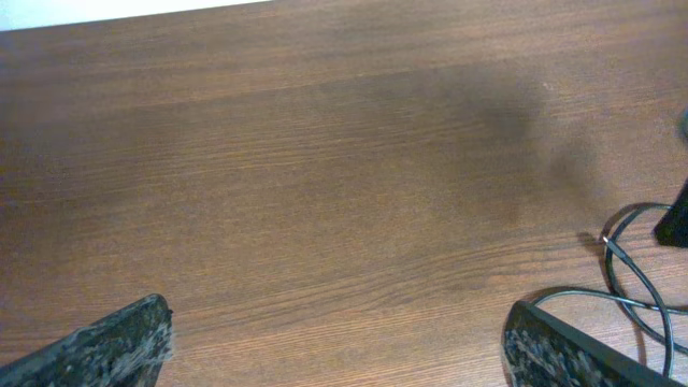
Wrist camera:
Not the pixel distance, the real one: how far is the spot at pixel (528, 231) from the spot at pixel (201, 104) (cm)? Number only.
40.9
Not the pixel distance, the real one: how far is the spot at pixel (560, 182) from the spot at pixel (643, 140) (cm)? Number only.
12.8
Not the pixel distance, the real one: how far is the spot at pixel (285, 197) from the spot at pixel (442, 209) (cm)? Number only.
17.5
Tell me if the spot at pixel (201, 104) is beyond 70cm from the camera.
No
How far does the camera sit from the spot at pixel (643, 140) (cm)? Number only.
42.1
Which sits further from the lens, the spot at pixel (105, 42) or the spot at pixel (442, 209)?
spot at pixel (105, 42)
